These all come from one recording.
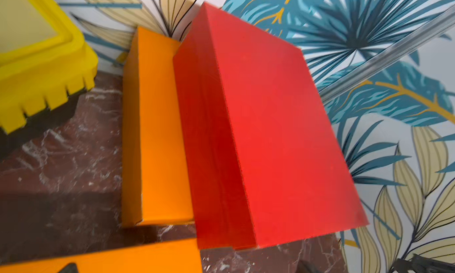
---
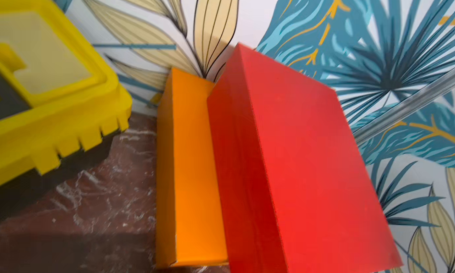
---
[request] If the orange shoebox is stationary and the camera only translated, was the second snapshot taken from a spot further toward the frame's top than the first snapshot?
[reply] yes
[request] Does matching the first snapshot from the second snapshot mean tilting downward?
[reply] yes
